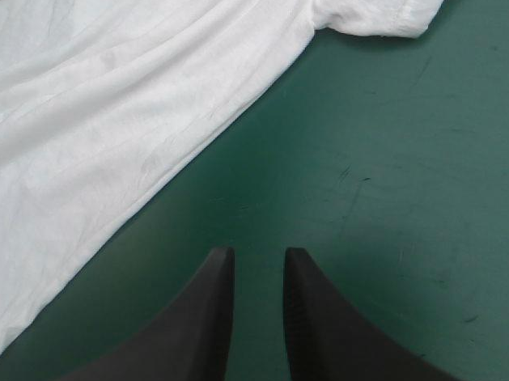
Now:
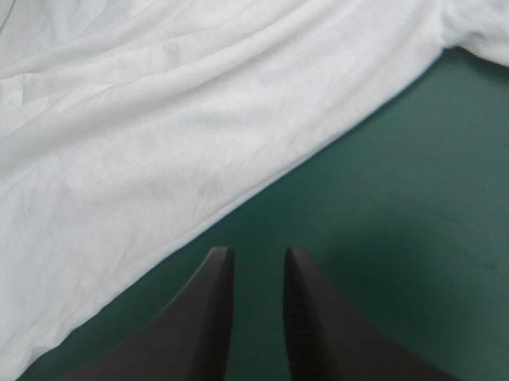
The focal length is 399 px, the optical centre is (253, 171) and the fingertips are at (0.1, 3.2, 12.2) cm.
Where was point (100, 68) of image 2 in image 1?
[48, 81]
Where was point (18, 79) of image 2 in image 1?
out of view
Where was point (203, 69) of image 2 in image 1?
[135, 69]
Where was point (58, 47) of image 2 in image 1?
[8, 69]
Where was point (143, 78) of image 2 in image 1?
[84, 82]
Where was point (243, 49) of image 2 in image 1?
[167, 49]
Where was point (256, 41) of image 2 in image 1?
[177, 41]
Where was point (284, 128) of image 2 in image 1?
[206, 107]
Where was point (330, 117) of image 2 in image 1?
[239, 92]
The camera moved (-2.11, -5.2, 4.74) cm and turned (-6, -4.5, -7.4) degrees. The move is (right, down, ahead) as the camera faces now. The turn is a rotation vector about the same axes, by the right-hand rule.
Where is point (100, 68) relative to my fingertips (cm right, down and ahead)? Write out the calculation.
In image 1: (48, 81)
Lens distortion: small
Corrected for the turn = (48, 81) rotated by (6, 4.5, 7.4) degrees = (96, 16)
Shift in y = 16 − 68 = -52 px
Pixels from centre = 16 − 171 = -155 px
Depth = (focal length × move down − pixels from centre × move ahead) / shift = (399 × (-5.2) − (-155) × 4.74) / (-52) = (-2074.8 − (-734.7)) / (-52) = -1340.1 / (-52) = 25.8 cm
Right of the camera = (x − centre x) × depth / focal length = (100 − 253) × 25.8 / 399 = -9.9 cm
Down from the camera = (y − centre y) × depth / focal length = (68 − 171) × 25.8 / 399 = -6.7 cm
Offset = (right, down, depth) − fingertips = (-9.9, -6.7, 25.8) − (0.1, 3.2, 12.2) = (-10.0, -9.9, 13.6) cm
Is that point where the fingertips would close? no
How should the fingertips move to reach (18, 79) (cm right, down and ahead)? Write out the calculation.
In image 1: out of view, so can't triangulate
Estimated depth ≈ 28.6 cm
Right of the camera ≈ -16.7 cm
Down from the camera ≈ -6.5 cm
Offset = (right, down, depth) − fingertips = (-16.7, -6.5, 28.6) − (0.1, 3.2, 12.2) = (-16.8, -9.7, 16.4) cm
Is that point where the fingertips would close? no
